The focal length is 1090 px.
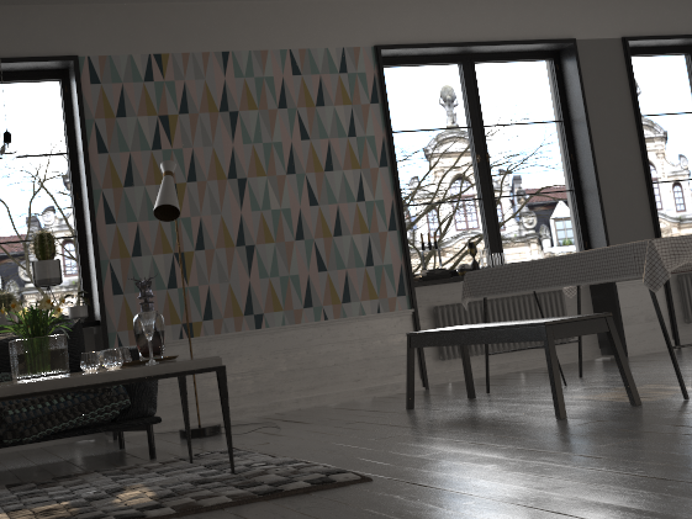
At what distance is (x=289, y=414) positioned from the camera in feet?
24.4

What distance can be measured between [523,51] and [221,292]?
3351 mm

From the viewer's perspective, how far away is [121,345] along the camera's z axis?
24.2 feet

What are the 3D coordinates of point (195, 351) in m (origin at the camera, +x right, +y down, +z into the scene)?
(-1.04, 0.64, 7.55)

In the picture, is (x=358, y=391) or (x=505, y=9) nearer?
(x=358, y=391)

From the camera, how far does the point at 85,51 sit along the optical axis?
7459 millimetres

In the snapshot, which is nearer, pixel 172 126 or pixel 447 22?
pixel 172 126

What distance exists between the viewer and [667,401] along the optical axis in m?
5.40

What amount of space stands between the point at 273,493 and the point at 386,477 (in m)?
0.43

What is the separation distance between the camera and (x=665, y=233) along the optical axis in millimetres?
47463

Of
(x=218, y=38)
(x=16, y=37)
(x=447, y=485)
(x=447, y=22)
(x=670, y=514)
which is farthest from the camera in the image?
(x=447, y=22)

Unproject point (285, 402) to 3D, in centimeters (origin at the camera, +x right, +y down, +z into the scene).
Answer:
(-43, 100, 775)

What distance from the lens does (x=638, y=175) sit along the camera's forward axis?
29.9ft

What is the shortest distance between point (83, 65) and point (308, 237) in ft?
6.62

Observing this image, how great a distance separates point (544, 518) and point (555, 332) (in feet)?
7.79

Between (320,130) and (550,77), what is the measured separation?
2420 mm

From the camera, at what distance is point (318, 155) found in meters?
8.05

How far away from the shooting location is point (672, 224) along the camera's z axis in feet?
156

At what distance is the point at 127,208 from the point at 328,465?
3410 mm

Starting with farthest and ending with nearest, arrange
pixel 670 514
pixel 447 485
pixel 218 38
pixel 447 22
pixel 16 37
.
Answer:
1. pixel 447 22
2. pixel 218 38
3. pixel 16 37
4. pixel 447 485
5. pixel 670 514

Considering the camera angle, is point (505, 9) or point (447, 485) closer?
point (447, 485)

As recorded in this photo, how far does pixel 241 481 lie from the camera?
169 inches

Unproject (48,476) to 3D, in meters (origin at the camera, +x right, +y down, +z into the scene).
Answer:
(-1.50, 1.09, 5.54)
